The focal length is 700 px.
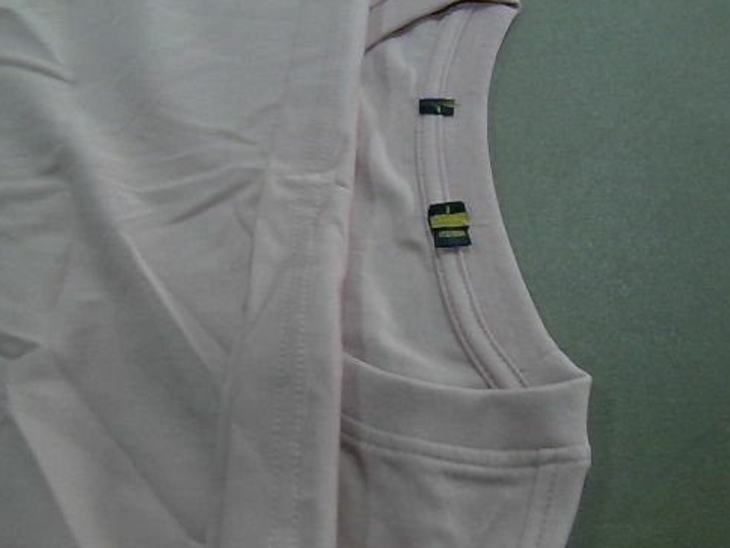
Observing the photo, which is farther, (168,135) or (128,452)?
(168,135)

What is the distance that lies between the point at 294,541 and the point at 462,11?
20.1cm

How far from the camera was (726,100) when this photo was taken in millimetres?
238

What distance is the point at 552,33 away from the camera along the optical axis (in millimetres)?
262

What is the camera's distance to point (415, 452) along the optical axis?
0.185 meters

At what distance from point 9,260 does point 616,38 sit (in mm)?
225

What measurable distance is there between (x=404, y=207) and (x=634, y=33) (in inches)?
4.46

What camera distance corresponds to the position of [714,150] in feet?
0.748

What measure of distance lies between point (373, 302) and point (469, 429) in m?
0.049

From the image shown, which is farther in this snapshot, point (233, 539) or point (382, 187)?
point (382, 187)

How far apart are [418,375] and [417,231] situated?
0.161ft

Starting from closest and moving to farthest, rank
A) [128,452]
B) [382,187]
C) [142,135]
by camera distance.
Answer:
[128,452] < [382,187] < [142,135]

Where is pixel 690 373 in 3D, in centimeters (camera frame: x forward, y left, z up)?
(19.0, -9.1, -2.8)

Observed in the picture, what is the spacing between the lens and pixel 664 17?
261 mm

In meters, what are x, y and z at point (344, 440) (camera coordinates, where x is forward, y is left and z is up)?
(0.191, 0.006, -0.046)

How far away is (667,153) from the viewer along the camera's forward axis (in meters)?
0.229

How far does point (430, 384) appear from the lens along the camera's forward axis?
0.635 feet

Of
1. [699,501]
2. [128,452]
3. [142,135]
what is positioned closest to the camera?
[699,501]

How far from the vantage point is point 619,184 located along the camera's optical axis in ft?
0.737

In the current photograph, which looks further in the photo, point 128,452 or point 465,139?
point 465,139

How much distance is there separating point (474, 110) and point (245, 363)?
0.119 meters

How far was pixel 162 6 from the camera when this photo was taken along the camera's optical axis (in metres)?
0.288

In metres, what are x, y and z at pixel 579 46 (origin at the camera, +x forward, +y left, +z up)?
(0.257, -0.079, 0.084)
